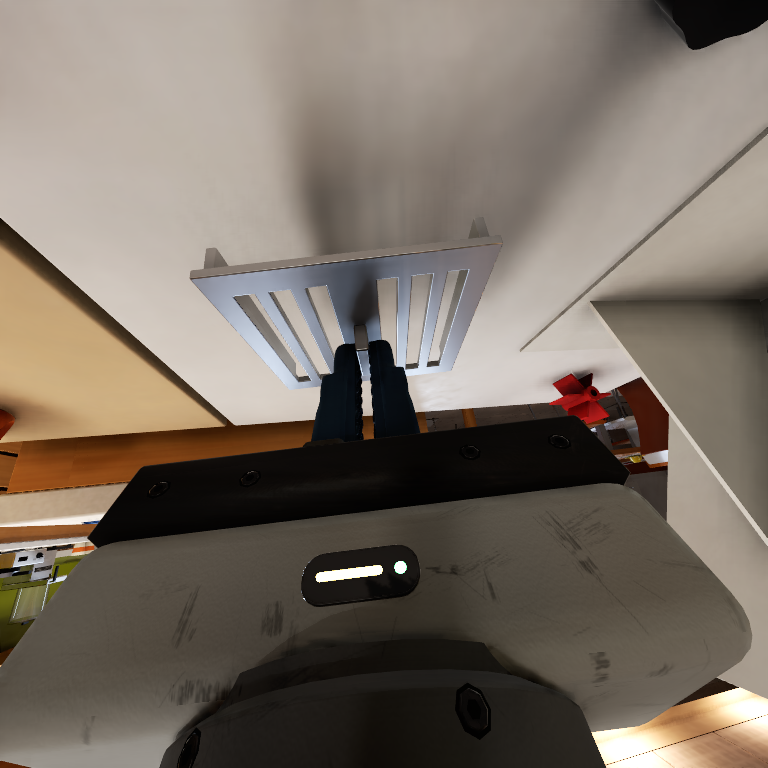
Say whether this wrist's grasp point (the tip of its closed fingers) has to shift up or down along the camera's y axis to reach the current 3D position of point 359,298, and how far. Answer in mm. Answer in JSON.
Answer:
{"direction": "up", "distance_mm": 23}

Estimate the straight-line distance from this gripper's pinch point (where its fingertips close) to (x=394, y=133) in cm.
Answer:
9.6

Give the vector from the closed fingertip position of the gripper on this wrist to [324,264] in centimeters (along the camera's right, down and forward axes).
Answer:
(-1.1, -2.9, -5.2)

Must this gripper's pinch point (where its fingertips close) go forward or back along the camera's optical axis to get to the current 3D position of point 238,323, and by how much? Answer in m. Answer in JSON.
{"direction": "back", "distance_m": 0.026}

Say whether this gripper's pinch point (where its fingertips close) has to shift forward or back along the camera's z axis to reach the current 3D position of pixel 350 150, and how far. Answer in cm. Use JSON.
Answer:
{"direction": "back", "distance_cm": 3.5}

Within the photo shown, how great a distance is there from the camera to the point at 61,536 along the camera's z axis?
2256mm

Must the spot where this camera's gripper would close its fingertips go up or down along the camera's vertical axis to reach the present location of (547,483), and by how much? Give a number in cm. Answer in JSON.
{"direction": "down", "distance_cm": 3.3}

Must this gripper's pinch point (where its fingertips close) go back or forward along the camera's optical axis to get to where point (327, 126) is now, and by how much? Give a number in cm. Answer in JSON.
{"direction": "back", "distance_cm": 4.4}

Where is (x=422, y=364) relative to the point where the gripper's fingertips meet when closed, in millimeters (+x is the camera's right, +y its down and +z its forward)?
(35, 1, 36)

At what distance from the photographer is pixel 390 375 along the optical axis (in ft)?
0.414

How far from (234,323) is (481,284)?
4.24 inches

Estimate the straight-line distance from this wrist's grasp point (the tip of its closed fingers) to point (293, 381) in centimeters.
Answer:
6.2

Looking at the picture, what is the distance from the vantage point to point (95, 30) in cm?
9.0

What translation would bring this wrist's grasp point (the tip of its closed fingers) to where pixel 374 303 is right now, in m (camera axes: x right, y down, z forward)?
(0.006, -0.022, -0.028)

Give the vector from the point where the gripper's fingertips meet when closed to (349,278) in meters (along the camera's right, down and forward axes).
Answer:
(-0.003, -0.027, -0.044)

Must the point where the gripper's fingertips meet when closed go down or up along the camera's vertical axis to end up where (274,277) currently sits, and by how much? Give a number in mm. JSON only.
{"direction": "up", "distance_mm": 26}

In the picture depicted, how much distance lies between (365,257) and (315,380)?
0.357 feet

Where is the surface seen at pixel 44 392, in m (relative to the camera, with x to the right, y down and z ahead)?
(-0.316, 0.008, 0.290)

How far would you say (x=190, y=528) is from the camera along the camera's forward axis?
0.062 meters

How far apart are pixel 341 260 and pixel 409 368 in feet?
0.341
